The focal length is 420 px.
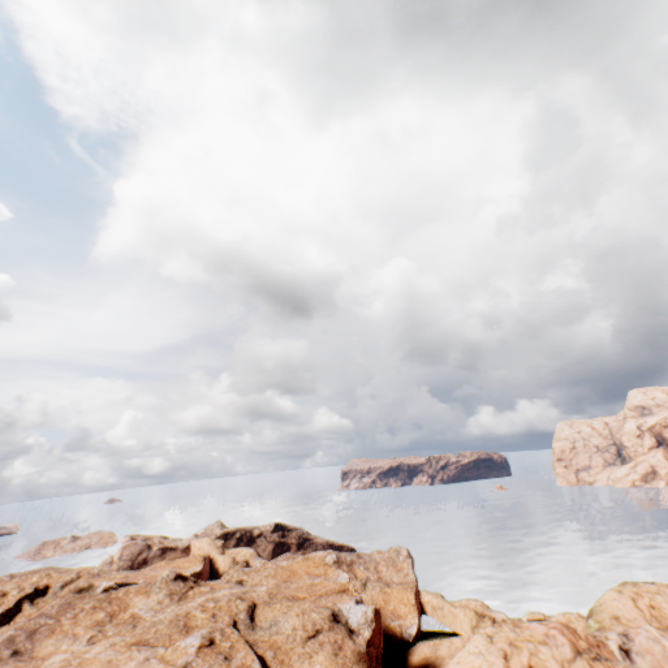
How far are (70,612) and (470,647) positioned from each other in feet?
146

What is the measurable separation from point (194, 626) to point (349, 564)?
1484 inches

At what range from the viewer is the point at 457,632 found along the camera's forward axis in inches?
2154

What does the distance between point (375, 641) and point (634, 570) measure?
66.1 meters

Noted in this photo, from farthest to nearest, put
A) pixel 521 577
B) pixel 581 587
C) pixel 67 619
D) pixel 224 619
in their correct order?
1. pixel 521 577
2. pixel 581 587
3. pixel 67 619
4. pixel 224 619

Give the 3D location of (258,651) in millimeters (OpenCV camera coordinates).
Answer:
(-6292, 27274, 36516)

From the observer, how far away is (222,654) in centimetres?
3519

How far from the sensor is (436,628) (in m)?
61.1

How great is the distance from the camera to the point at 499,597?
229 ft

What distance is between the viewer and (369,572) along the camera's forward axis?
229 ft

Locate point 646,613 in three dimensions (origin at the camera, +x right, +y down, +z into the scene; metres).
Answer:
(30.58, 27.58, 40.59)

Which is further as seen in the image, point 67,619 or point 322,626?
point 67,619

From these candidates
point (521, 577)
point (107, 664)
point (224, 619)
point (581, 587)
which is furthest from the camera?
point (521, 577)

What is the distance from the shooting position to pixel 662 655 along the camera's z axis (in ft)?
91.0

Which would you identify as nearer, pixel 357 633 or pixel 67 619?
pixel 357 633

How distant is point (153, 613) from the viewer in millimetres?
49428

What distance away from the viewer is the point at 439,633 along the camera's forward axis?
58.5 m

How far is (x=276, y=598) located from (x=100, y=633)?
17956 millimetres

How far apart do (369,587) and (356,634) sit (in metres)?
31.1

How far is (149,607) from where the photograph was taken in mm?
51002

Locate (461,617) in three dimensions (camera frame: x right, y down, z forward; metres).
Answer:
(16.85, 37.47, 55.13)

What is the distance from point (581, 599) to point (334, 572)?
138 feet

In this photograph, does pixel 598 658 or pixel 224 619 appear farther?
pixel 224 619
